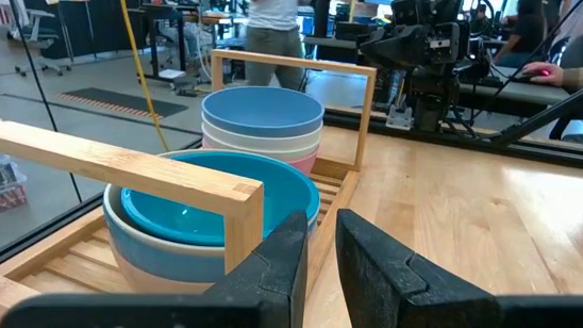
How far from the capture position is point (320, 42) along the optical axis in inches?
43.57

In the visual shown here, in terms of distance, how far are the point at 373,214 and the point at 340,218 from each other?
14.03 inches

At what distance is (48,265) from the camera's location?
1.013 feet

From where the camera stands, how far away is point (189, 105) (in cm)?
358.2

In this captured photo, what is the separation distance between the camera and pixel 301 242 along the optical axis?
0.267 feet

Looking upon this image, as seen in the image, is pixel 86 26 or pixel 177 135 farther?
pixel 86 26

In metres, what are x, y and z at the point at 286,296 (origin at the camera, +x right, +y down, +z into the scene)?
(-0.001, 0.023, 0.059)

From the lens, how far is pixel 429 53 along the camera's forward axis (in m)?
0.543

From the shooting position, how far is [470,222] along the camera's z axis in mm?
439

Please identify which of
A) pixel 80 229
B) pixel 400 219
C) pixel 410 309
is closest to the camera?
pixel 410 309

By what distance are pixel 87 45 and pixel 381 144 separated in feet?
17.553

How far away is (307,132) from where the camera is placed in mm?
398

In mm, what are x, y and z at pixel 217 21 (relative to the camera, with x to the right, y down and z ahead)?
(-855, -1640, 3988)

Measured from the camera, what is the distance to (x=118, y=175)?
15.8 centimetres

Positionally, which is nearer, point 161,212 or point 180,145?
point 161,212

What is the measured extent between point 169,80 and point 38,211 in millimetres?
2755

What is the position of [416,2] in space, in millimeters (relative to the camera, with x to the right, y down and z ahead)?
(199, -257, 549)

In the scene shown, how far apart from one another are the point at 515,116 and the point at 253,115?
843 mm

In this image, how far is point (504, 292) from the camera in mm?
325

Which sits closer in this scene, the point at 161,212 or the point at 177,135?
the point at 161,212

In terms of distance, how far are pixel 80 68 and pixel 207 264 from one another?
5.355 metres

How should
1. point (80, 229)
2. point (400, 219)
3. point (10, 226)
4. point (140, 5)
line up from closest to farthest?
point (80, 229) < point (400, 219) < point (10, 226) < point (140, 5)

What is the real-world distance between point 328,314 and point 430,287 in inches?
9.78
